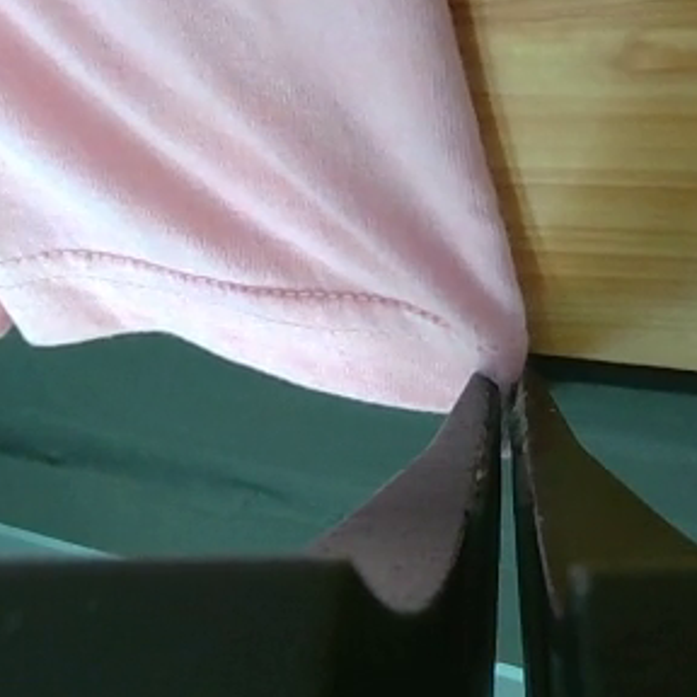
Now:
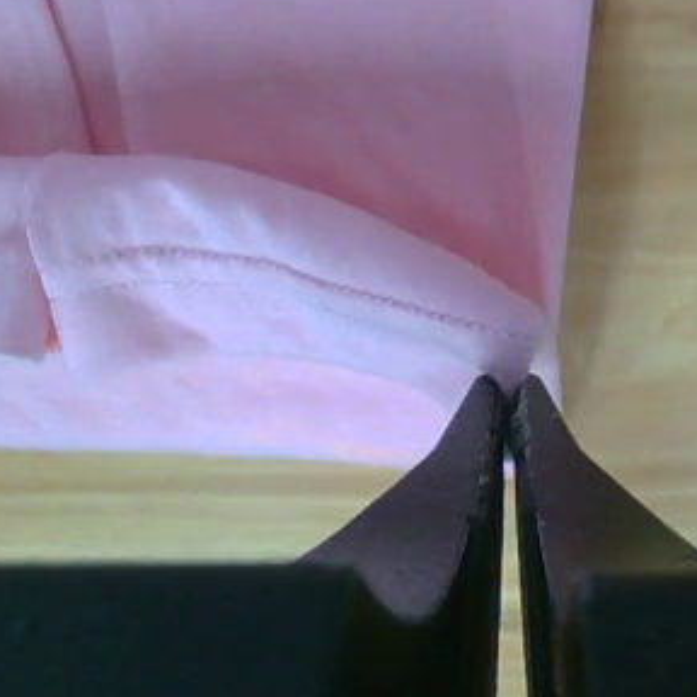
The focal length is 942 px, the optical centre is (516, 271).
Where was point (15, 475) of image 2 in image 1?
out of view
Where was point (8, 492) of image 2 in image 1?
out of view
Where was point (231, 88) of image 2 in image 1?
out of view
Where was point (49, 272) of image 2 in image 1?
moved
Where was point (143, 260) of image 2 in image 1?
moved
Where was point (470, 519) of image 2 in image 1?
on the gripper
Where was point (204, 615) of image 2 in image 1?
on the gripper
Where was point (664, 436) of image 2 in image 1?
out of view
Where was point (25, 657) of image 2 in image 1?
on the gripper
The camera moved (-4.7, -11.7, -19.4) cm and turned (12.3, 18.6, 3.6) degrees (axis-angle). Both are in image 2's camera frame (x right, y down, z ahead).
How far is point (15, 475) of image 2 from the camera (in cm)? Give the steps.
Match in image 1: out of view, so can't triangulate
Estimated depth ≈ 28.1 cm
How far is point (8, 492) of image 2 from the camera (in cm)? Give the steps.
Match in image 1: out of view, so can't triangulate
Estimated depth ≈ 28.5 cm
